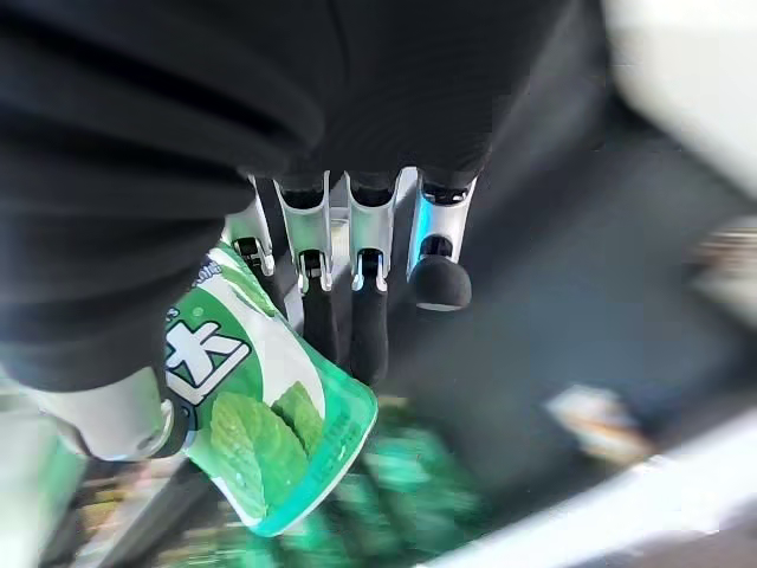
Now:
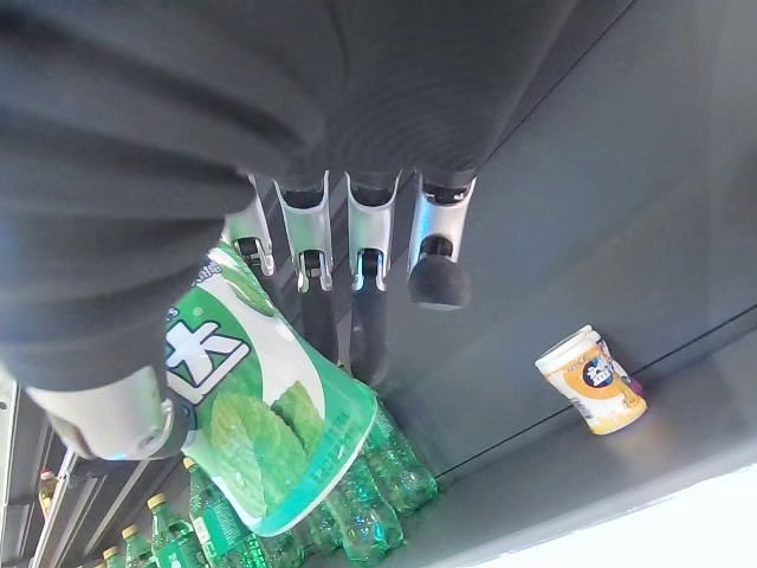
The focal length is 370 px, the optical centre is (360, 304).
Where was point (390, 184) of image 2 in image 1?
on the gripper
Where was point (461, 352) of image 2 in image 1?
[424, 375]
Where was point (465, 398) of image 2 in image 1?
[427, 410]
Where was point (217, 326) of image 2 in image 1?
moved
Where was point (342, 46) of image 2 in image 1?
on the gripper
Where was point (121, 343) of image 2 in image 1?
on the gripper
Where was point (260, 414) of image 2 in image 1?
moved
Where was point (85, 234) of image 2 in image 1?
on the gripper
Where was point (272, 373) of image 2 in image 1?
moved
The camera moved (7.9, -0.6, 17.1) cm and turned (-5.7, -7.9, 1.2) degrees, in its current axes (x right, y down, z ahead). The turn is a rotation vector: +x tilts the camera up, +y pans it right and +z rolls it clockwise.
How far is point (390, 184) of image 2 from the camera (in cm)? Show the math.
In image 1: it moves with the camera, so can't triangulate
Estimated depth ≈ 13.4 cm
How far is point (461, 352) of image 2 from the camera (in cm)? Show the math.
In image 1: (424, 375)
Lens distortion: small
Corrected for the turn = (424, 375) rotated by (5.7, 7.9, -1.2) degrees = (478, 337)
Parallax in x = 478 − 461 = 17 px
Pixels from centre = 478 − 360 = 118 px
Depth = (focal length × move right − pixels from centre × move ahead) / parallax = (370 × 7.9 − 118 × 17.1) / 17 = (2923 − 2017.8) / 17 = 905.2 / 17 = 53.2 cm
